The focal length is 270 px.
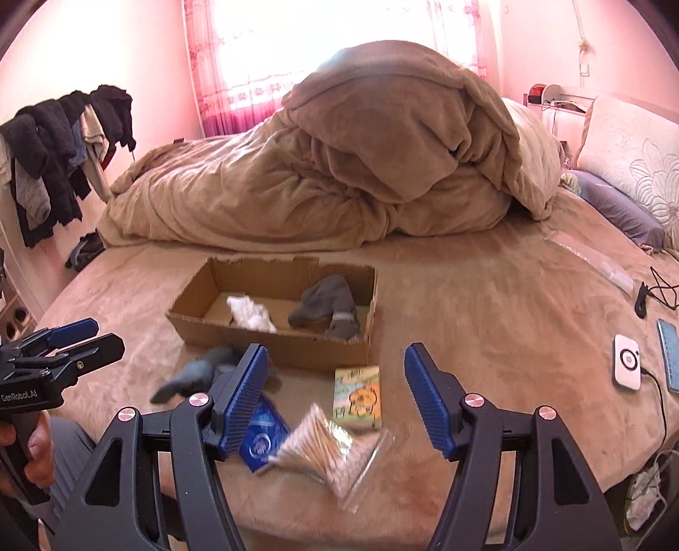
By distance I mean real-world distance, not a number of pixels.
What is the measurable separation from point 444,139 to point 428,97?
7.8 cm

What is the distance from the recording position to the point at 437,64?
264 mm

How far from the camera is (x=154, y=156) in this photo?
28.12 inches

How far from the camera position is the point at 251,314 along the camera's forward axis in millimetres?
316

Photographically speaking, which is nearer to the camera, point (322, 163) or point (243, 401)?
point (243, 401)

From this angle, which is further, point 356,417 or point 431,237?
point 431,237

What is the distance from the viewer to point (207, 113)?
2.33 metres

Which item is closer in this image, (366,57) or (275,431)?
(275,431)

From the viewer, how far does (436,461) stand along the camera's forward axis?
0.19 m

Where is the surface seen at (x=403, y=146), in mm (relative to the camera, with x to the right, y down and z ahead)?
(92, -184, 345)

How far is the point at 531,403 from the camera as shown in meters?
0.21

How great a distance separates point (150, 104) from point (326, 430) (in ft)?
9.33

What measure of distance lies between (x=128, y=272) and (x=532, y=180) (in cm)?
96.2

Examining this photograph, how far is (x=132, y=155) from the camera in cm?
147.7

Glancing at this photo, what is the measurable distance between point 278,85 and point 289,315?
2723 millimetres

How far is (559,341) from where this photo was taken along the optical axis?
10.47 inches

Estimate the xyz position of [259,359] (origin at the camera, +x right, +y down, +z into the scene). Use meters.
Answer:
(-0.033, 0.035, 0.104)

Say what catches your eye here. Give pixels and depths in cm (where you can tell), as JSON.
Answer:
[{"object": "heaped tan duvet", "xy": [340, 158], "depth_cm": 43.4}, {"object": "phone", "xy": [672, 355]}, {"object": "rack", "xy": [59, 154]}, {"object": "open cardboard box", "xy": [271, 340], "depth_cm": 26.0}, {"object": "blue packet", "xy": [262, 439], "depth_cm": 21.5}, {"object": "small yellow illustrated box", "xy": [358, 398], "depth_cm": 23.3}]
